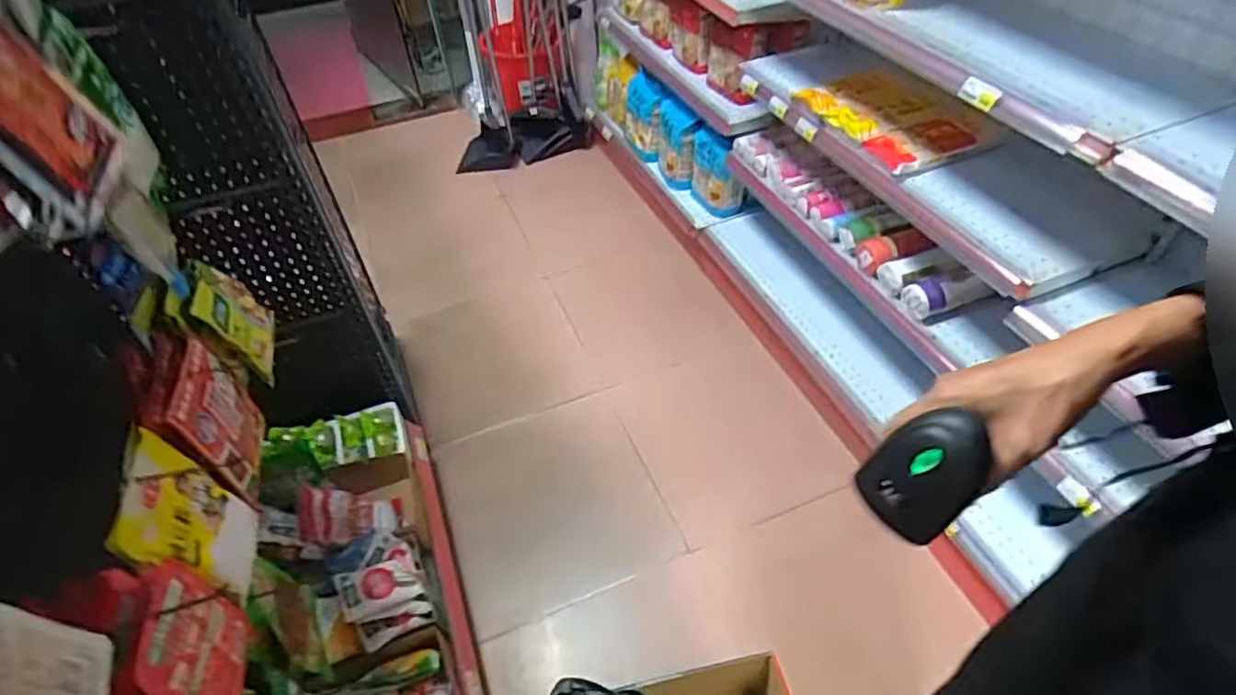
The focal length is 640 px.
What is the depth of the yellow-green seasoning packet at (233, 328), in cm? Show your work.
Edge pixels: (194, 262), (272, 385)
Physical size ~ 20.1 cm
Size in pixels = sqrt((272 - 194)**2 + (385 - 262)**2) = 146 px
Depth = focal length * physical size / size in pixels = 640 * 20.1 / 146 = 88.1 cm
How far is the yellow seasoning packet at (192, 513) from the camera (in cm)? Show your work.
Edge pixels: (122, 490), (257, 535)
Physical size ~ 15.8 cm
Size in pixels = sqrt((257 - 122)**2 + (535 - 490)**2) = 142 px
Depth = focal length * physical size / size in pixels = 640 * 15.8 / 142 = 71.2 cm
